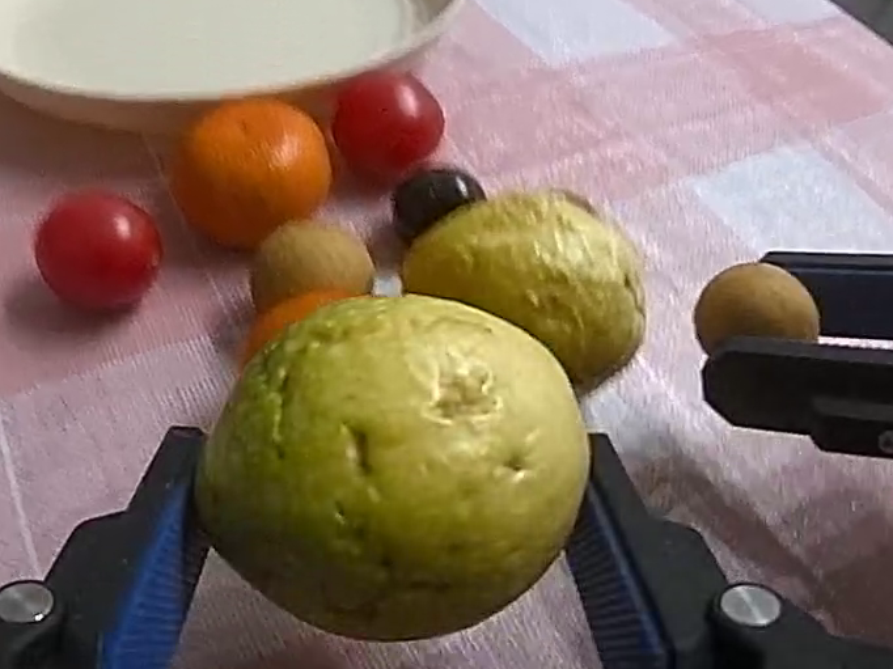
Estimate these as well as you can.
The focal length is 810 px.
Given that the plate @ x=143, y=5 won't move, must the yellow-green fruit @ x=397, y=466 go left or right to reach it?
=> left
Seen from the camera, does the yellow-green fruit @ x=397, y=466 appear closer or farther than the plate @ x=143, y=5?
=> closer
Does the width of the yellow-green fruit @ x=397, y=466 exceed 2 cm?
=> yes
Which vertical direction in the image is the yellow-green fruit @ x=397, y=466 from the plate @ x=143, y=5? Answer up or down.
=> down
